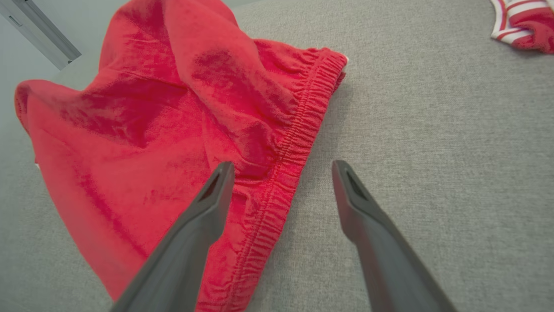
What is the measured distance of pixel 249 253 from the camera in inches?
5.10

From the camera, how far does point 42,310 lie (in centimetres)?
19.2

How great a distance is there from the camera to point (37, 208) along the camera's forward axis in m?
0.241

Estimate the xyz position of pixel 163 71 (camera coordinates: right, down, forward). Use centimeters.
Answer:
(-8.0, -6.0, 17.1)

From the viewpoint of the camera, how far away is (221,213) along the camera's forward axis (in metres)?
0.089

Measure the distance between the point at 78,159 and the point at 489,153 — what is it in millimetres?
287

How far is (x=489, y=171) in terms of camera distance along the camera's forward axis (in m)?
0.138

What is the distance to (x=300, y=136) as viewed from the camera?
0.480 feet

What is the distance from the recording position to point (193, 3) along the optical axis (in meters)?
0.143

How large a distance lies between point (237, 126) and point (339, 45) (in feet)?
0.512

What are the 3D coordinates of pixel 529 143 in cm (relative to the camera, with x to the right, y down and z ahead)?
(14.6, -0.7, 13.8)

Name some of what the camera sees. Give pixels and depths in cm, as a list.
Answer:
- garment (164,120): 18.6 cm

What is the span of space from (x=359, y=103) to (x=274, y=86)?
0.080 m

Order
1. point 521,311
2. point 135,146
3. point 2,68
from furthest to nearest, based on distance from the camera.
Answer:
point 2,68, point 135,146, point 521,311

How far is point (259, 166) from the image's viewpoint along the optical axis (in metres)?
0.142

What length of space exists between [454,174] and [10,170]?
47.0cm

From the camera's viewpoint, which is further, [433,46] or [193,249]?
[433,46]

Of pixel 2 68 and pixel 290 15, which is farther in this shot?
pixel 2 68
